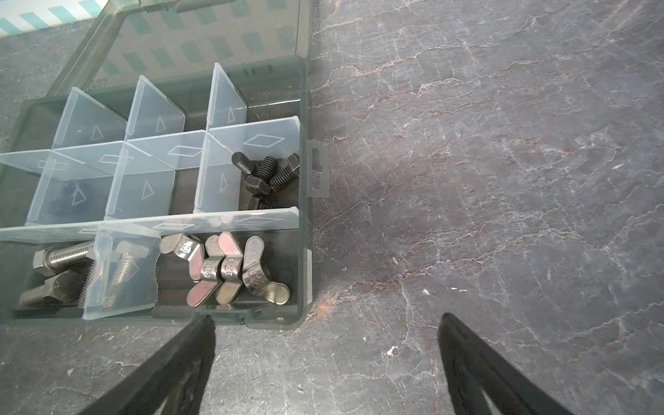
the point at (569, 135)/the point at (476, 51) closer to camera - The point at (569, 135)
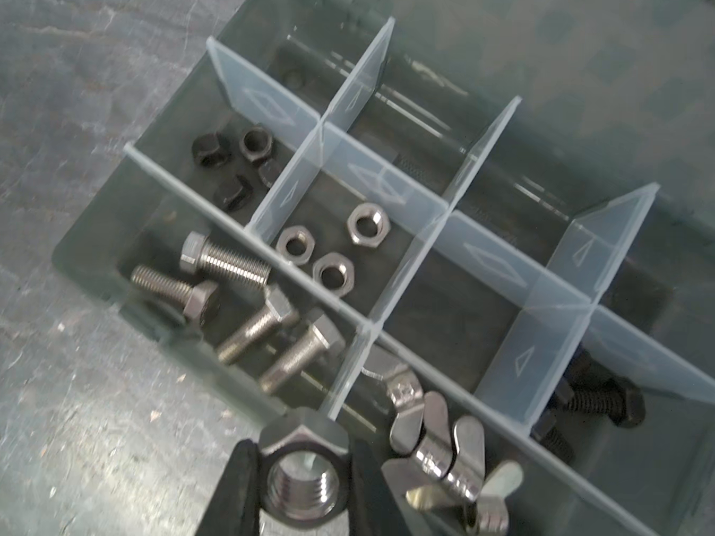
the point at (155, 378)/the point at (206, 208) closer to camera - The point at (206, 208)
